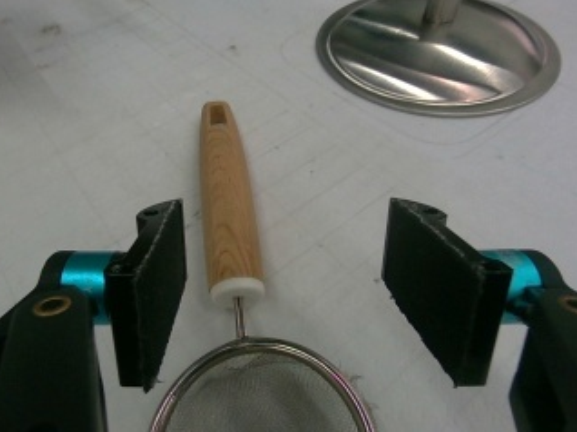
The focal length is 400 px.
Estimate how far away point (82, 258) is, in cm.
7.6
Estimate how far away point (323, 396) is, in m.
0.135
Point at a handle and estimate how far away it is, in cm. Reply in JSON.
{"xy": [233, 249], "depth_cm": 15.1}
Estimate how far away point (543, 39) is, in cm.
24.7
